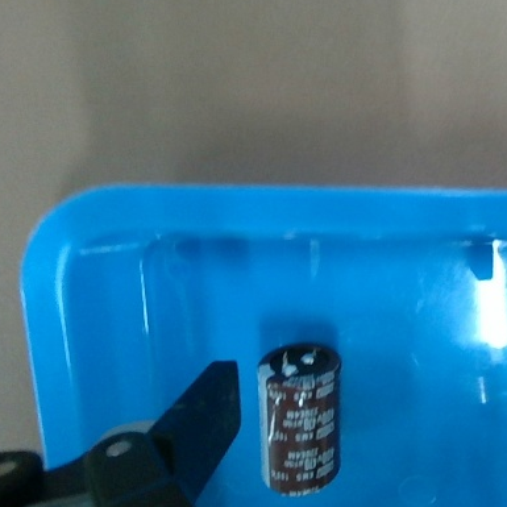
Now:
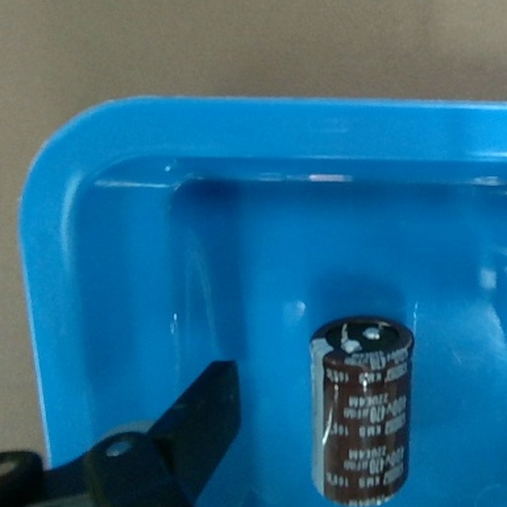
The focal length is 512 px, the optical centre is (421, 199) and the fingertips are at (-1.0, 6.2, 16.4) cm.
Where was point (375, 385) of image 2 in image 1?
[309, 401]
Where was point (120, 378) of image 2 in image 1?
[104, 395]
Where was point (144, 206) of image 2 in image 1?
[122, 261]
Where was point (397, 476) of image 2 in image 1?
[328, 470]
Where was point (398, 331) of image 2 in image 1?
[329, 356]
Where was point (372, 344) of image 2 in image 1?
[306, 368]
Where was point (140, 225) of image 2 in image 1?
[119, 276]
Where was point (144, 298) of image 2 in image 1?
[123, 332]
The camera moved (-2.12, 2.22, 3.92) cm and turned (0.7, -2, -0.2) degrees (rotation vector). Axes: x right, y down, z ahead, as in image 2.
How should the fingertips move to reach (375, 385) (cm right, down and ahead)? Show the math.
In image 1: (309, 401)
Lens distortion: small
Corrected for the turn = (309, 401) rotated by (-0.7, 2, 0.2) degrees = (326, 406)
Disparity in x = 326 - 375 = -49 px
Pixels from centre = 326 - 421 = -95 px
Depth = (focal length * move right - pixels from centre * move ahead) / disparity = (512 * (-2.12) - (-95) * 3.92) / (-49) = (-1085.44 - (-372.4)) / (-49) = -713.04 / (-49) = 14.6 cm
Right of the camera = (x - centre x) * depth / focal length = (375 - 421) * 14.6 / 512 = -1.3 cm
Down from the camera = (y - centre y) * depth / focal length = (385 - 199) * 14.6 / 512 = 5.3 cm
Offset = (right, down, depth) - fingertips = (-1.3, 5.3, 14.6) - (-1.0, 6.2, 16.4) = (-0.3, -0.9, -1.8) cm
Between the fingers? yes
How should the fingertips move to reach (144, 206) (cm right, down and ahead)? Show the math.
In image 1: (122, 261)
Lens distortion: small
Corrected for the turn = (122, 261) rotated by (-0.7, 2, 0.2) degrees = (145, 265)
Disparity in y = 265 - 206 = 59 px
Pixels from centre = 265 - 199 = 66 px
Depth = (focal length * move down - pixels from centre * move ahead) / disparity = (512 * 2.22 - 66 * 3.92) / 59 = (1136.64 - 258.72) / 59 = 877.92 / 59 = 14.9 cm
Right of the camera = (x - centre x) * depth / focal length = (144 - 421) * 14.9 / 512 = -8.1 cm
Down from the camera = (y - centre y) * depth / focal length = (206 - 199) * 14.9 / 512 = 0.2 cm
Offset = (right, down, depth) - fingertips = (-8.1, 0.2, 14.9) - (-1.0, 6.2, 16.4) = (-7.1, -6.0, -1.5) cm
Between the fingers? no
